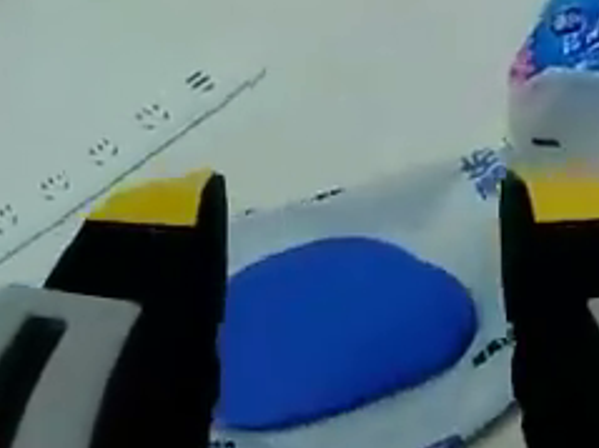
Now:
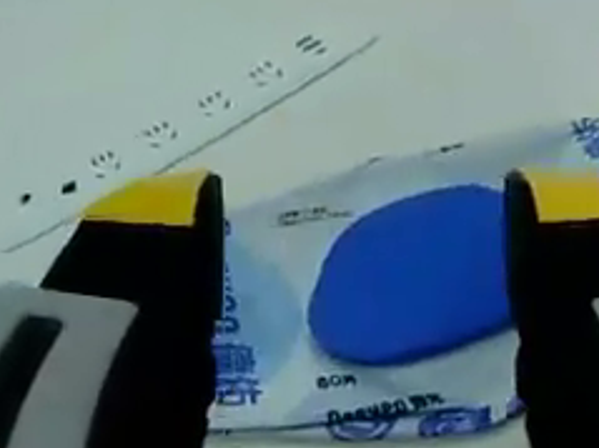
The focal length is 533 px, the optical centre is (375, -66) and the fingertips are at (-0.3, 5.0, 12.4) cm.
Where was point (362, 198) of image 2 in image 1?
[241, 251]
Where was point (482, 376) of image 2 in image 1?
[368, 443]
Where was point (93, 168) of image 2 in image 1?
out of view
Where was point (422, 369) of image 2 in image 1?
[302, 435]
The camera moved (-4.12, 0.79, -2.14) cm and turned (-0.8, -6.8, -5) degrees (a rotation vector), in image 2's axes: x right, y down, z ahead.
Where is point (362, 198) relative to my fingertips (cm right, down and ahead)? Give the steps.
Same point in image 1: (241, 251)
Lens distortion: too large to triangulate
Depth ≈ 21.8 cm
Right of the camera ≈ -0.6 cm
Down from the camera ≈ 11.9 cm
Offset = (right, down, depth) - fingertips = (-0.6, 11.9, 21.8) - (-0.3, 5.0, 12.4) = (-0.3, 6.9, 9.4) cm
Would the fingertips close on that exact spot? no
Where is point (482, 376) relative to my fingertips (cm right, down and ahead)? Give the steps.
Same point in image 1: (368, 443)
Lens distortion: too large to triangulate
Depth ≈ 13.9 cm
Right of the camera ≈ 3.8 cm
Down from the camera ≈ 15.9 cm
Offset = (right, down, depth) - fingertips = (3.8, 15.9, 13.9) - (-0.3, 5.0, 12.4) = (4.1, 10.9, 1.5) cm
Would the fingertips close on that exact spot? no
